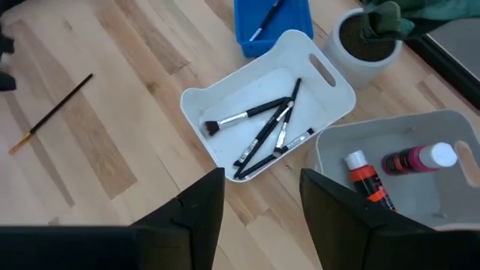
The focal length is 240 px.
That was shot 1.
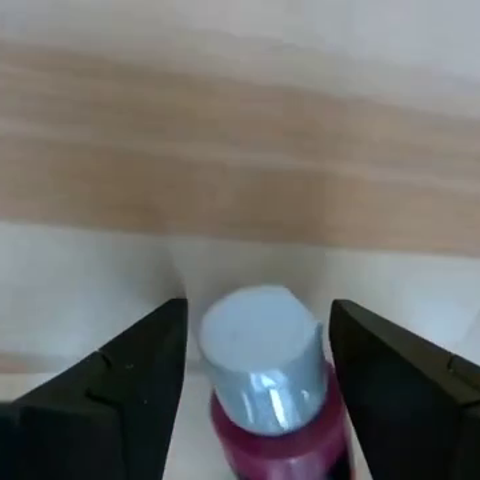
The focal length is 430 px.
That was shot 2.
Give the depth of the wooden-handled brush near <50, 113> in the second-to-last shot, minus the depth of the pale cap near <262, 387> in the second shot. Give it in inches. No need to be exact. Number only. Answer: 12
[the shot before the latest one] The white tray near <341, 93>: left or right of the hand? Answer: right
